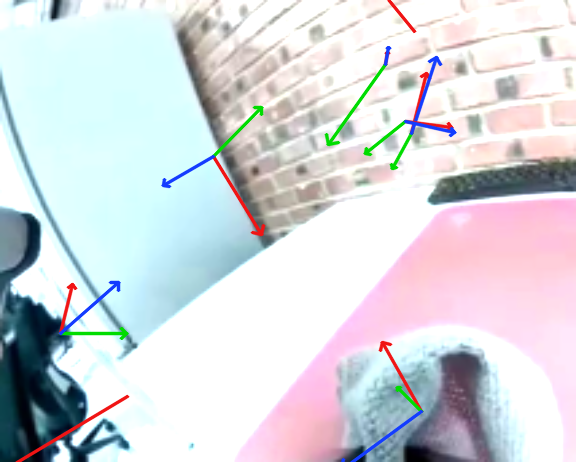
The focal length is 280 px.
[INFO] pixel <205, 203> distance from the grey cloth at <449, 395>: 85 centimeters
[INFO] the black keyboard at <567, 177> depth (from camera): 28 centimeters
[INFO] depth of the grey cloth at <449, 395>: 7 centimeters
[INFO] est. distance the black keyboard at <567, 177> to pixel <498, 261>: 24 centimeters
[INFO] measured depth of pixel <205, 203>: 86 centimeters
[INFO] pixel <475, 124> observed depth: 47 centimeters
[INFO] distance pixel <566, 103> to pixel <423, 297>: 47 centimeters
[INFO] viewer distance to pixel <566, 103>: 34 centimeters
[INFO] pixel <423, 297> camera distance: 21 centimeters
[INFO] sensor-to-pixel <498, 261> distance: 21 centimeters
